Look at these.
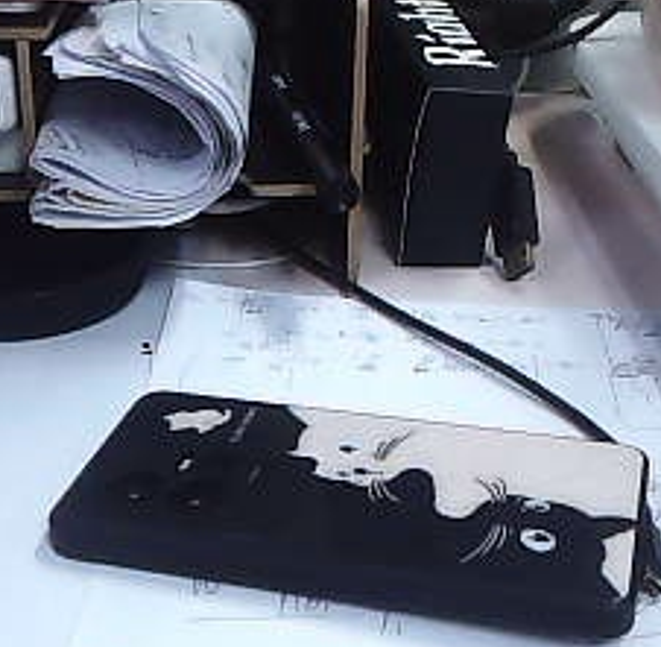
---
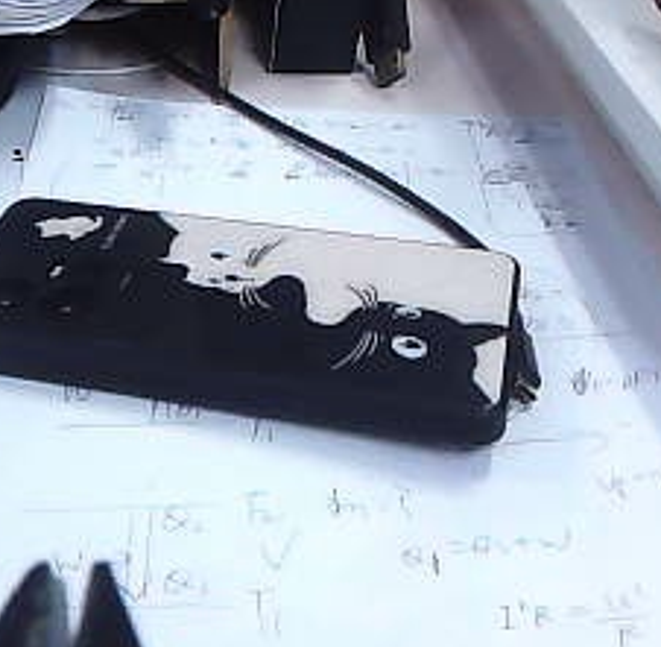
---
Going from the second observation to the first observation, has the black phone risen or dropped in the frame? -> dropped
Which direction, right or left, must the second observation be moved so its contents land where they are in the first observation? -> right
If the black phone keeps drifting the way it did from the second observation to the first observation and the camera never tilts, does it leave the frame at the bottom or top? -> bottom
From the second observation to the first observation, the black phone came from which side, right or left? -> left
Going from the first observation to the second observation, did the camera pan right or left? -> right
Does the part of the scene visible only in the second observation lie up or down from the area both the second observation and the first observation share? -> down
